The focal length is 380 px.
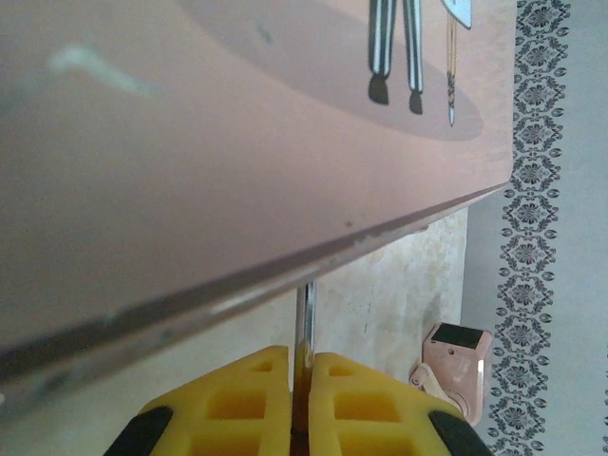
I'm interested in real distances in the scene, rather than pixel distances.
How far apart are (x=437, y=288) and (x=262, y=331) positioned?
0.297 meters

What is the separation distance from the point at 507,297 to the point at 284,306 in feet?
1.626

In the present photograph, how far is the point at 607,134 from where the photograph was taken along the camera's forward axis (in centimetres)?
50.4

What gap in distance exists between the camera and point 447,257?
1.439ft

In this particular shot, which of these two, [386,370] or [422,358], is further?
[422,358]

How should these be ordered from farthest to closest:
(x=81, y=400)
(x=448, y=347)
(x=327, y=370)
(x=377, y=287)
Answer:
(x=448, y=347) > (x=377, y=287) > (x=81, y=400) > (x=327, y=370)

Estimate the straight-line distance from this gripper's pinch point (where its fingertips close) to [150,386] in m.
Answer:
0.057

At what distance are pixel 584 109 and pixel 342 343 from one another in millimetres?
534

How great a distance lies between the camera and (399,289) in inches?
12.04

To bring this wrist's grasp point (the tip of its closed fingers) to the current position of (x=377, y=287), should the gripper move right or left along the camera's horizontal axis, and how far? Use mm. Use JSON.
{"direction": "right", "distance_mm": 57}

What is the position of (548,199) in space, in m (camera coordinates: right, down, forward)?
(0.363, -0.046, 0.535)

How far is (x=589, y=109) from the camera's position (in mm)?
517

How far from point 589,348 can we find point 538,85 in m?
0.380

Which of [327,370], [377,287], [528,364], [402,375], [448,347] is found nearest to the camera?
[327,370]

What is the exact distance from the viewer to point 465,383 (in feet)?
1.129

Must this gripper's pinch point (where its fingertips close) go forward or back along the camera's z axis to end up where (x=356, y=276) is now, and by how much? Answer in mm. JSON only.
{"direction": "forward", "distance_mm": 146}

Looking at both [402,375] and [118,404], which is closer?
[118,404]

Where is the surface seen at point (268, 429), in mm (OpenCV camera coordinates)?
(-5, 31, 58)

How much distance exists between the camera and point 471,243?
585 millimetres

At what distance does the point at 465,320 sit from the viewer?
57.9cm

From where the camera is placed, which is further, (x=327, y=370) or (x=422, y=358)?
(x=422, y=358)

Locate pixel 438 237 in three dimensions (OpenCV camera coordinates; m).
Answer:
(0.150, 0.006, 0.398)

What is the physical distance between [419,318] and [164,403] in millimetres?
327

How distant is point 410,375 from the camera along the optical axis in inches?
13.52

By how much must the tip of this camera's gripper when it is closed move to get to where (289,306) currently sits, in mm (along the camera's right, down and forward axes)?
(-5, 2, 87)

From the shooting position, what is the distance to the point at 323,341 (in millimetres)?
208
